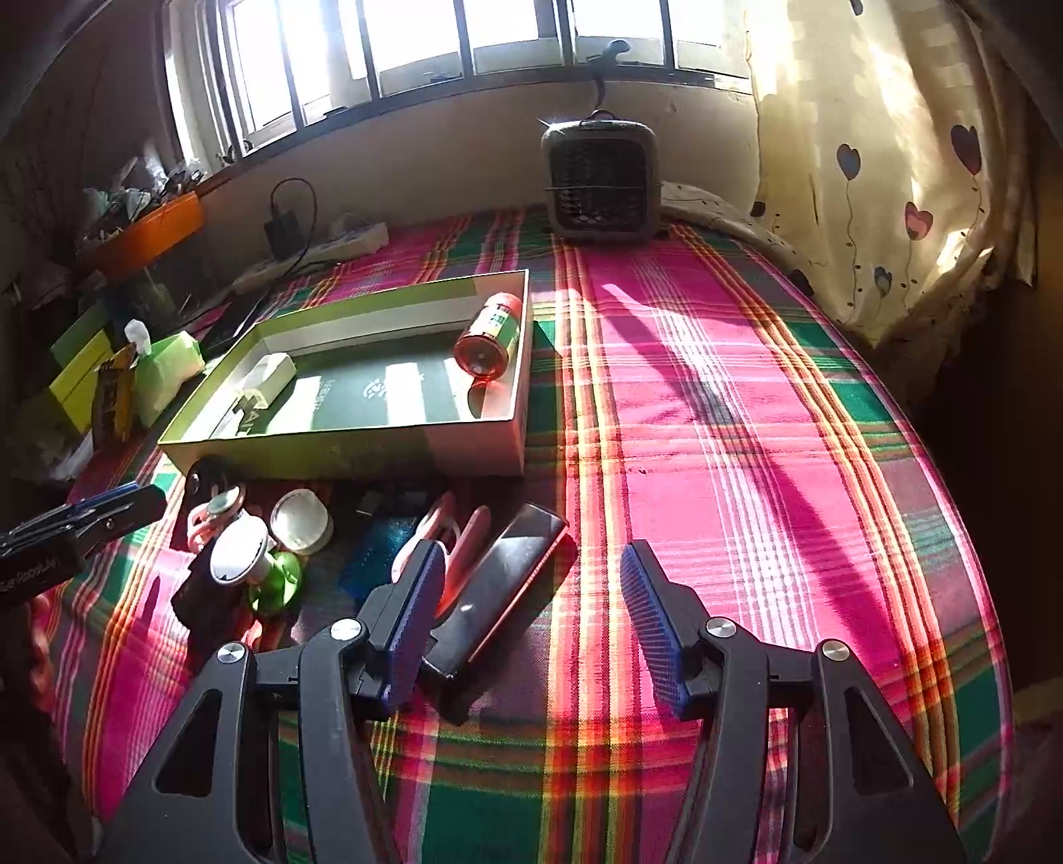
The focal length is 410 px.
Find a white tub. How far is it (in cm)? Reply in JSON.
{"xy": [303, 522], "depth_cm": 16.0}
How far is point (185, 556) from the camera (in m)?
0.17
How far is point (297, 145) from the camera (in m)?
0.43
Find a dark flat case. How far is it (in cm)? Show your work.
Pixel: (504, 585)
Opposite edges: (467, 577), (510, 609)
Size in the image = √((510 − 467)² + (609 − 577)²) = 54 px
Actual size ≈ 1.9 cm
Depth = focal length × actual size / size in the image = 410 × 1.9 / 54 = 14.4 cm
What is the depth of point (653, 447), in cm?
18.5
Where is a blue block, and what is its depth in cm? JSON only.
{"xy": [375, 558], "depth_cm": 14.8}
